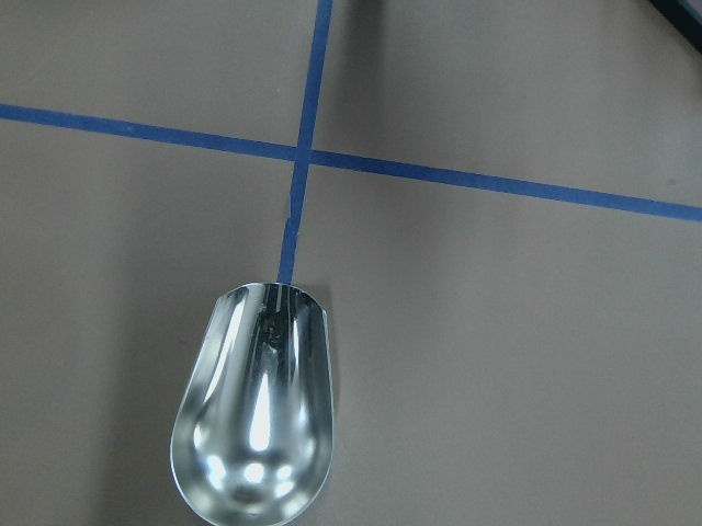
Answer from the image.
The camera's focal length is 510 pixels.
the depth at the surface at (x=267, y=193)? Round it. 35 centimeters
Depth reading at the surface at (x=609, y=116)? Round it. 36 centimeters
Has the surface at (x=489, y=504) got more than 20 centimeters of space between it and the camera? yes
